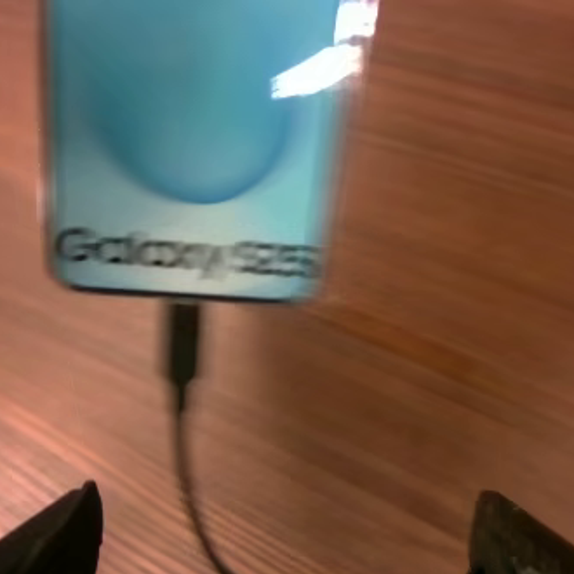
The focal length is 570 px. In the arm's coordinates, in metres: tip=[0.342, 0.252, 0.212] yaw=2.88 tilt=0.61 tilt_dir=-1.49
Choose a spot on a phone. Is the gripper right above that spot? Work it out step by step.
Phone: pixel (195, 87)
Where the gripper would land: (381, 432)
Offset right in the image: about -0.026 m
Offset up in the image: about 0.092 m
Image right, in the arm's axes = (cos(yaw), sin(yaw)) = (cos(2.88), sin(2.88)) = (-0.966, 0.259)
Image up, in the arm's axes = (-sin(yaw), cos(yaw)) = (-0.259, -0.966)
Move = offset right * image right + offset up * image up = -0.026 * (-0.966, 0.259) + 0.092 * (-0.259, -0.966) = (0.001, -0.096) m
New position = tip + move = (0.342, 0.252) + (0.001, -0.096) = (0.343, 0.156) m
Distance to move = sqrt(0.001^2 + (-0.096)^2) = 0.096 m
Lined up (within 0.02 m)? 0.096 >= 0.02, so no
